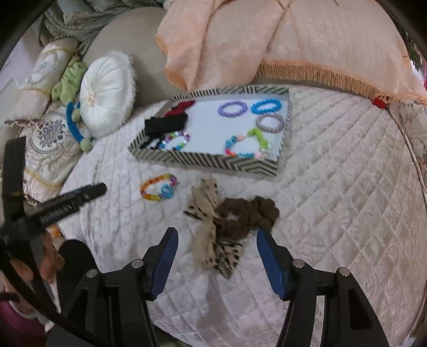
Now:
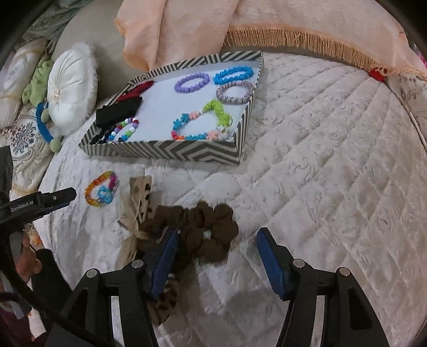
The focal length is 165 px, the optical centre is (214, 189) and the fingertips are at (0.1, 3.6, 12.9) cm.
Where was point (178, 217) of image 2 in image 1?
[242, 205]
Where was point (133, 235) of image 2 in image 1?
[211, 216]
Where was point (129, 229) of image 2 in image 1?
[206, 212]
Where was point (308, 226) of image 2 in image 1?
[319, 214]
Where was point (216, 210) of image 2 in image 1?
[266, 201]
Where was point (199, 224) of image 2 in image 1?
[257, 209]
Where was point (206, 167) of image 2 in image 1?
[254, 176]
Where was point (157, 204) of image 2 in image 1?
[222, 197]
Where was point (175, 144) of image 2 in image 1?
[234, 159]
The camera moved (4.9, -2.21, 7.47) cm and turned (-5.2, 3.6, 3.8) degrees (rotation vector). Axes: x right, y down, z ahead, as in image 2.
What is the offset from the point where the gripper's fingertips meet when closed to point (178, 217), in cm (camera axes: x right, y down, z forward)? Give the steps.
Same point in image 1: (242, 205)
Lens distortion: small
Corrected for the turn = (242, 205) rotated by (5.2, -3.6, -3.8) degrees = (232, 188)
Disparity in x = 232 - 178 = 54 px
Pixels from centre = 232 - 214 = 18 px
Depth = (focal length * move right - pixels from centre * move ahead) / disparity = (165 * 4.9 - 18 * 7.47) / 54 = (808.5 - 134.46) / 54 = 674.04 / 54 = 12.5 cm
Right of the camera: about -2.9 cm
Down from the camera: about 2.2 cm
Offset = (right, down, depth) - fingertips = (-2.9, 2.2, 12.5) - (0.1, 3.6, 12.9) = (-3.0, -1.4, -0.4) cm
Would closing now pinch that exact spot? maybe
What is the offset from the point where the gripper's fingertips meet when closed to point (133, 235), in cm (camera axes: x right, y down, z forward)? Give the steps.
Same point in image 1: (211, 216)
Lens distortion: too large to triangulate
Depth by eye: about 11.4 cm
Right of the camera: about -6.3 cm
Down from the camera: about 3.6 cm
Offset = (right, down, depth) - fingertips = (-6.3, 3.6, 11.4) - (0.1, 3.6, 12.9) = (-6.4, 0.0, -1.5) cm
Would closing now pinch that exact spot? no
